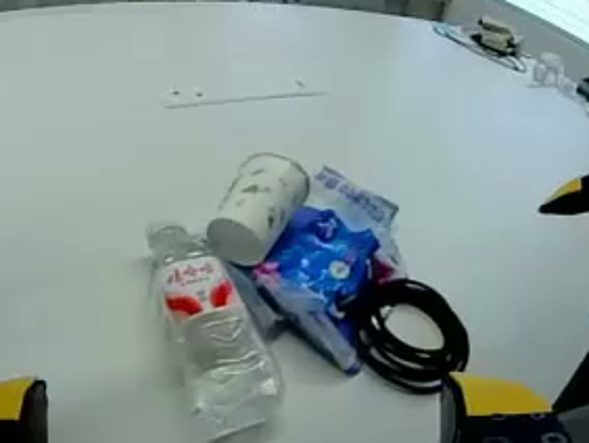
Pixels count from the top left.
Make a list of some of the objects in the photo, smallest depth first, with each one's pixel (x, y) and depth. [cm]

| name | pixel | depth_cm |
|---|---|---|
| clear plastic bottle | [232, 381] | 26.2 |
| coiled black cable | [408, 368] | 30.0 |
| white paper cup | [268, 189] | 35.0 |
| blue plastic package | [318, 264] | 36.6 |

